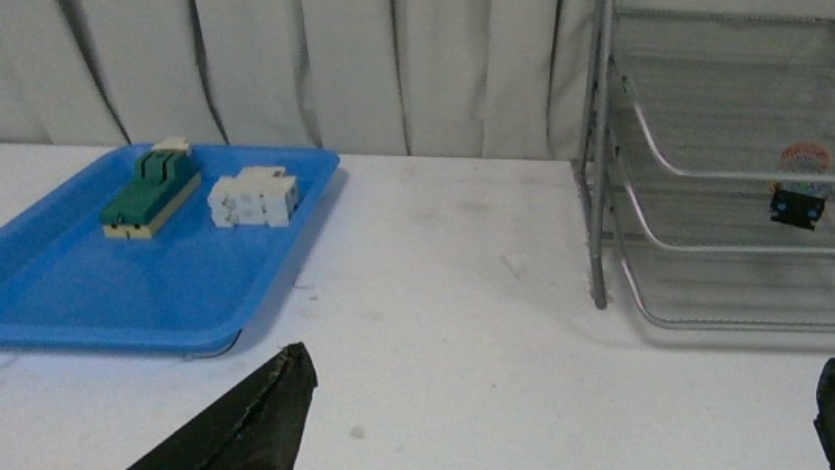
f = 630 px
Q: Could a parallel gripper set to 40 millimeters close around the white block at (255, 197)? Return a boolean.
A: false
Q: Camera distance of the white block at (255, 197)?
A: 609 millimeters
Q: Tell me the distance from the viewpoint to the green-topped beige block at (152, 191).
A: 620 millimeters
